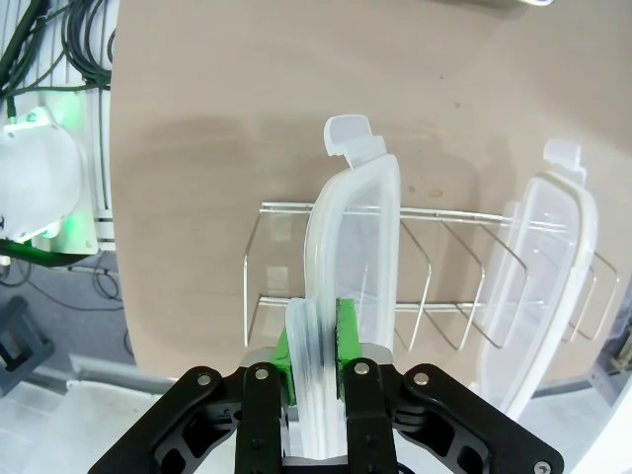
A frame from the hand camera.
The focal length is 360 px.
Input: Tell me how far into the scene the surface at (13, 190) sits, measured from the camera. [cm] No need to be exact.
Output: About 28 centimeters.
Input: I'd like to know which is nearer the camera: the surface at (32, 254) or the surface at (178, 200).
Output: The surface at (178, 200).
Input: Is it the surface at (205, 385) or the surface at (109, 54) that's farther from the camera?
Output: The surface at (109, 54).
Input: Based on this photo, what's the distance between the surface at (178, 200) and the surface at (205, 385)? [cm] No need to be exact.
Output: About 23 centimeters.
